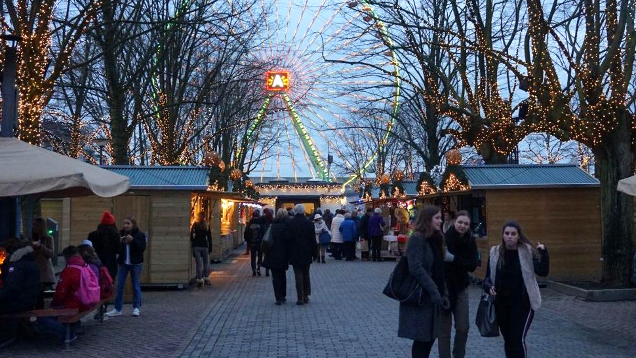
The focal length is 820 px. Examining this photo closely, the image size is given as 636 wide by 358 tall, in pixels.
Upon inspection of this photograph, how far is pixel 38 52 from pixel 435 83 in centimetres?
1430

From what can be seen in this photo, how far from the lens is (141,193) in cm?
1847

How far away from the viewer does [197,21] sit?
47.1 feet

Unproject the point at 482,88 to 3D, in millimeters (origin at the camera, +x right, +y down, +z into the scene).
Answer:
(4815, -2662, 24007)

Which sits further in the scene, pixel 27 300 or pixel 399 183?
pixel 399 183

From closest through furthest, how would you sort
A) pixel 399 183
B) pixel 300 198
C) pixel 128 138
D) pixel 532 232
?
pixel 532 232 → pixel 128 138 → pixel 399 183 → pixel 300 198

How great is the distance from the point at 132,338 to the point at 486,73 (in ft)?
56.2

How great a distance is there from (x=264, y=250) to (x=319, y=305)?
1423mm

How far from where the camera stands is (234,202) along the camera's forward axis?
114ft

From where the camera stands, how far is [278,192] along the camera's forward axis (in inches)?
2568

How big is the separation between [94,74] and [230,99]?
32.5ft

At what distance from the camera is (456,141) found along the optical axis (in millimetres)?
33382

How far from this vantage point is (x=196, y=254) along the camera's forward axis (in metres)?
18.9

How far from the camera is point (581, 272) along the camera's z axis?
18.5 m

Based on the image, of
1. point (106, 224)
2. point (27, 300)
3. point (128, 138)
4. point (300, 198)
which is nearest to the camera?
point (27, 300)

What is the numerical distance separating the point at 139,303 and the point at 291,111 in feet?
97.9

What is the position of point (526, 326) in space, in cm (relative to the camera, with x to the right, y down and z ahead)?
(194, 136, 762)

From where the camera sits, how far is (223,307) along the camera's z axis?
15.0m

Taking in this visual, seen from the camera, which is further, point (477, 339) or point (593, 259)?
point (593, 259)

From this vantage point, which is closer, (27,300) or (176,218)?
(27,300)

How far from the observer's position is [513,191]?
18474mm

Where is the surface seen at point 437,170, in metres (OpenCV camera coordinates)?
(3.83, -0.28, 26.33)

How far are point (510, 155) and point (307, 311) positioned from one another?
14549 millimetres
